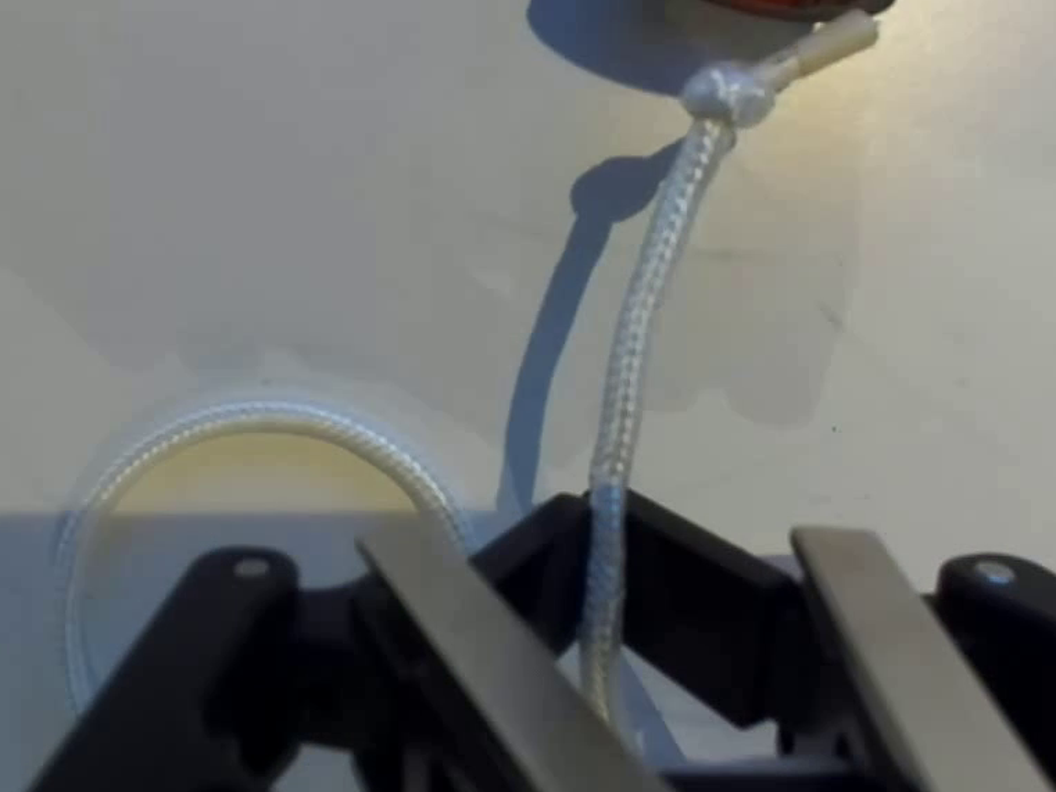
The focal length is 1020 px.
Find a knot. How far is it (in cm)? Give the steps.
Pixel: (727, 95)
Endpoints: (687, 84), (774, 104)
Size in pixels = sqrt((774 - 687)^2 + (104 - 84)^2) = 89 px
Actual size ≈ 1.4 cm
Depth = focal length * actual size / size in pixels = 1020 * 1.4 / 89 = 16.0 cm
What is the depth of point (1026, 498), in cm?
17.8
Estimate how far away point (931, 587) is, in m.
0.181
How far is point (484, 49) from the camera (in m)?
0.179
